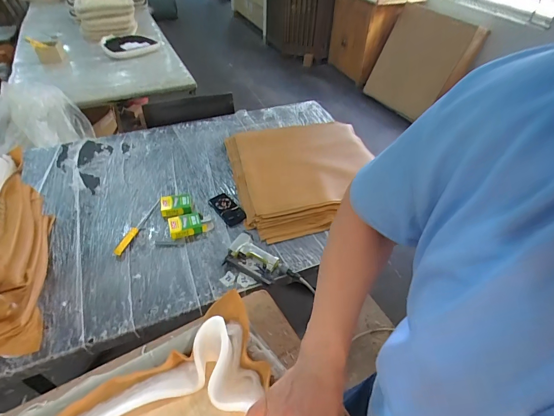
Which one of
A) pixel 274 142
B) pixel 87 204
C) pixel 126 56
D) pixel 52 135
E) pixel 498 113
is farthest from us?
pixel 126 56

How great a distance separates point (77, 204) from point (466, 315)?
1324 mm

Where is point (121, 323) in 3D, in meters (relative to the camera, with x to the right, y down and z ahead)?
(-0.436, 0.325, 0.926)

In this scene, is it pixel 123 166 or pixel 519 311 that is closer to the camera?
pixel 519 311

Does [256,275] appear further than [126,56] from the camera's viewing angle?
No

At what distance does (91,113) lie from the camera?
92.13 inches

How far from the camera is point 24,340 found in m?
0.867

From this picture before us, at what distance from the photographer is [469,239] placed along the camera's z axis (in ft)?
0.778

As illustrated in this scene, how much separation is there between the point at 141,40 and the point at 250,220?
1.614 metres

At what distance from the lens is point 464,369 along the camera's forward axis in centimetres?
22.7

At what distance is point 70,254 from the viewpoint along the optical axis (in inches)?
41.67

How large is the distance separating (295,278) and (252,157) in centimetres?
58.1

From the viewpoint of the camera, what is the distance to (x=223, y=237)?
1157mm

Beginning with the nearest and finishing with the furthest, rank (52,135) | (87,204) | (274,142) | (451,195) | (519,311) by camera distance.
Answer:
(519,311) < (451,195) < (87,204) < (274,142) < (52,135)

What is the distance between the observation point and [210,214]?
1.225 meters

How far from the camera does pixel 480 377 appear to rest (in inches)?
8.47

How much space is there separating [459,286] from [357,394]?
433mm

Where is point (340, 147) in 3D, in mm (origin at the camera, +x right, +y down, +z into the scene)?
(282, -271, 1473)

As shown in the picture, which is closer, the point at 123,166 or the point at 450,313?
the point at 450,313

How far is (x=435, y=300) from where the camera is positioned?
0.865 feet

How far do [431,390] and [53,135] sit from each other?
2.208 metres

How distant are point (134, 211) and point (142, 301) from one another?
0.391 meters

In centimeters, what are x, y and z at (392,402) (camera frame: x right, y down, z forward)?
(11.2, 18.9, 31.9)
